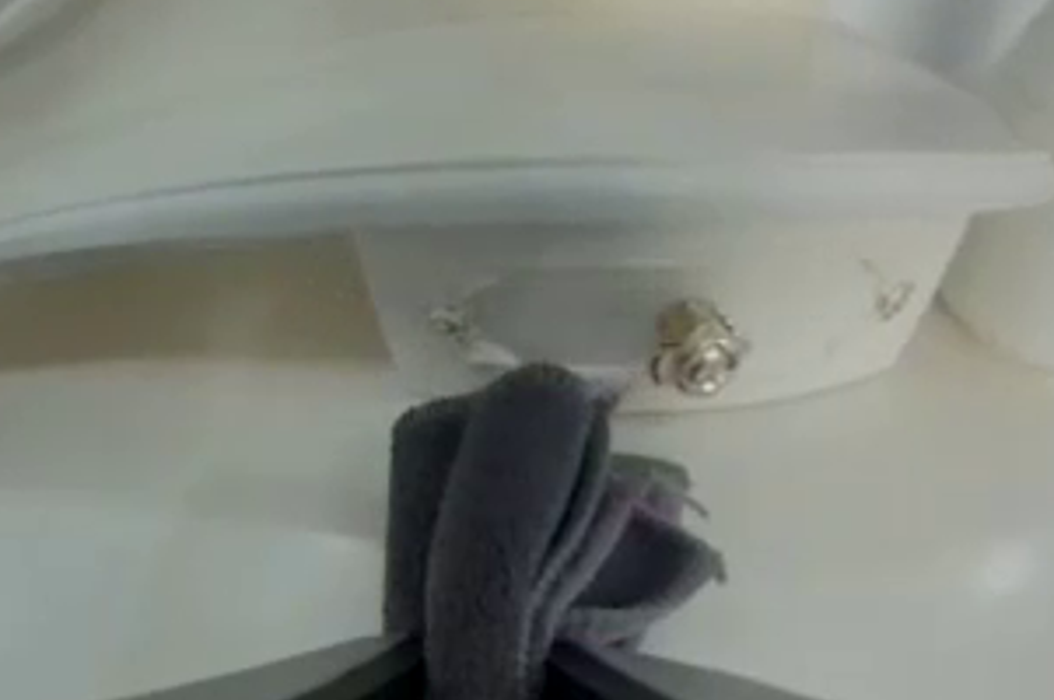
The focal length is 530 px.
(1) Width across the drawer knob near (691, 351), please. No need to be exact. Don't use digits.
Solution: Two centimetres.
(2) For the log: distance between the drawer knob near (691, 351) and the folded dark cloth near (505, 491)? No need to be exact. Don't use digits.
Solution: Six centimetres.
